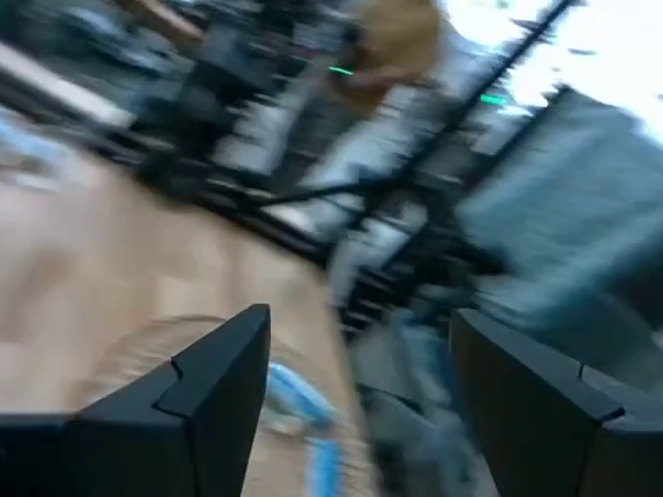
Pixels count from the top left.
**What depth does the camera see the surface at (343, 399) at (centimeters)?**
Approx. 67.9 cm

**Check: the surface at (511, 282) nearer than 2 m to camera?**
No

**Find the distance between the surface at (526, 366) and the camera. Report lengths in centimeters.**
Approx. 7.4 cm

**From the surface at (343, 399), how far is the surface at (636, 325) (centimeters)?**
Approx. 176.0 cm

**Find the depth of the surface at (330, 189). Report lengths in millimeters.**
Approx. 844 mm

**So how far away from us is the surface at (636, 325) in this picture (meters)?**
Approx. 1.889 m

